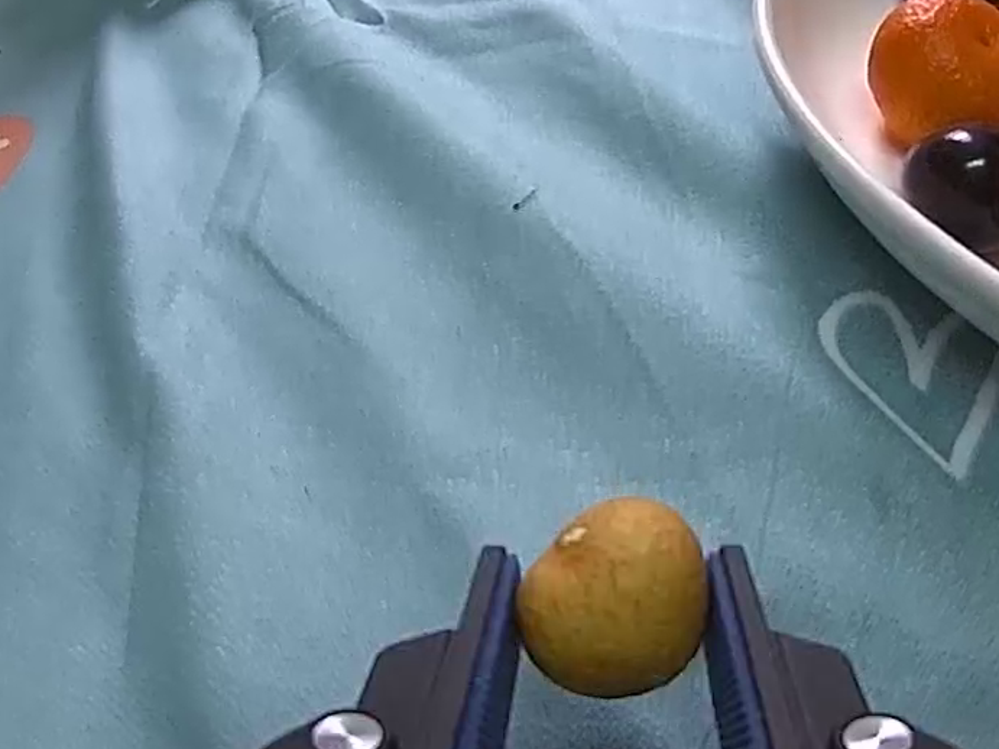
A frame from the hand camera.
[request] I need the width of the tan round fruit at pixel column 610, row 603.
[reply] Approximately 2.5 cm
